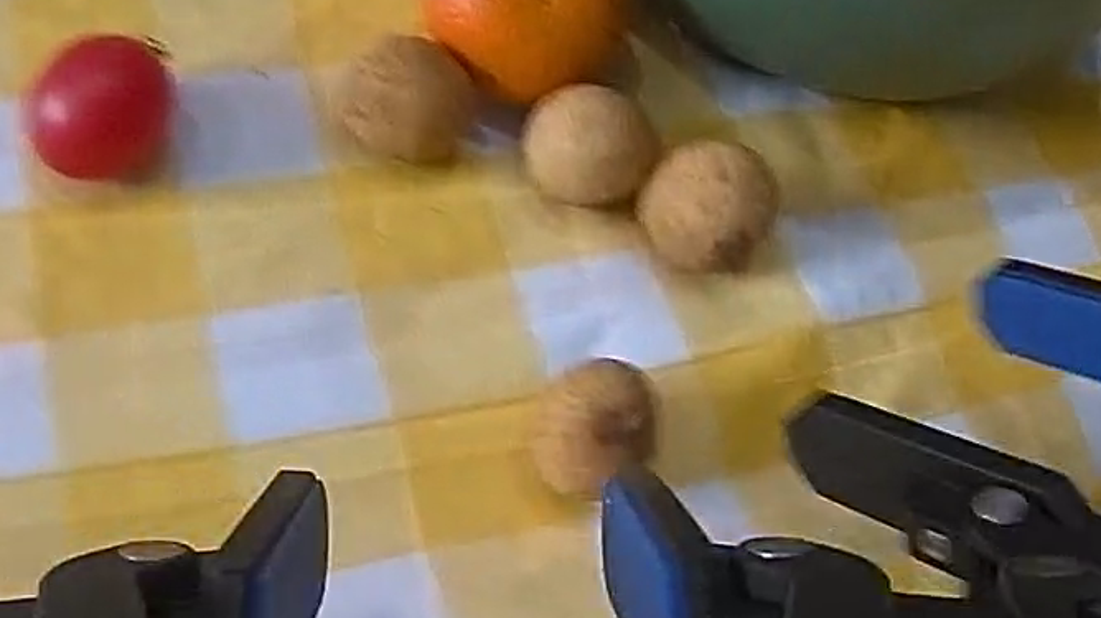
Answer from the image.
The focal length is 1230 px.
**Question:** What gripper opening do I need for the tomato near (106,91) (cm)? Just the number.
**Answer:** 3.0

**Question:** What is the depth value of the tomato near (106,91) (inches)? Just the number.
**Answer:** 9.1

